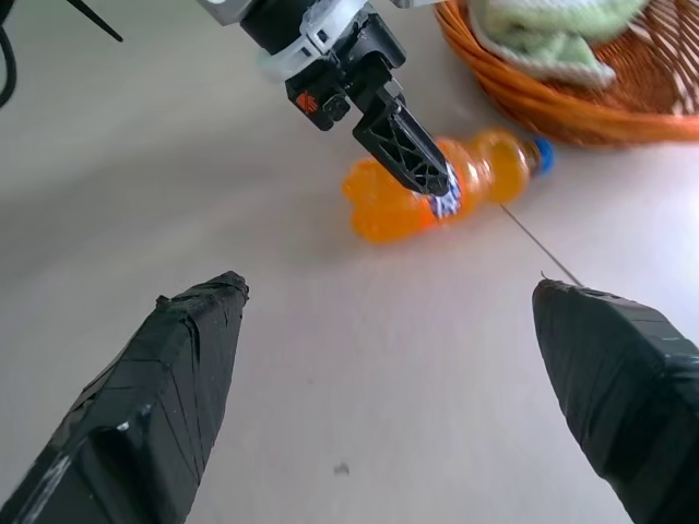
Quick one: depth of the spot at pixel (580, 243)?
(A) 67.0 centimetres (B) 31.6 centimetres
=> B
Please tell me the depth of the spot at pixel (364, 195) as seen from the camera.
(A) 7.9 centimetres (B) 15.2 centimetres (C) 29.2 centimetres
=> C
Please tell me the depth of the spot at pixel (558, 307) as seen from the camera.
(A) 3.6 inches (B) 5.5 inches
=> A
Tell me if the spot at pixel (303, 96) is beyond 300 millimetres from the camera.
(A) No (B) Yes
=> A
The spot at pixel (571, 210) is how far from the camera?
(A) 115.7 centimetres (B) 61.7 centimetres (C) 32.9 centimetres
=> C
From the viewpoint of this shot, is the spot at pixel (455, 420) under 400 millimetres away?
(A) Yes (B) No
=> A
